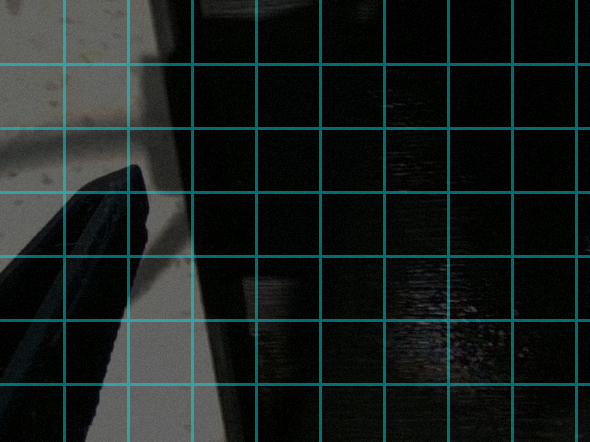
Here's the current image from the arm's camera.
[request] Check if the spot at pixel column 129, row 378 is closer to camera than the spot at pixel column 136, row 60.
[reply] no
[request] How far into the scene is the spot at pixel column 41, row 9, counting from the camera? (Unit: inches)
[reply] 6.4 inches
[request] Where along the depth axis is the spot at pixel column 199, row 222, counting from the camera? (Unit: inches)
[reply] 6.3 inches
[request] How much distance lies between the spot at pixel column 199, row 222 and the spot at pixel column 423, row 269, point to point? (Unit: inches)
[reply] 2.0 inches
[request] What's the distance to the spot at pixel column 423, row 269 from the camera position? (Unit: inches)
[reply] 6.4 inches
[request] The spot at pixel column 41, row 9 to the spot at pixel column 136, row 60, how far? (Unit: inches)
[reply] 0.9 inches
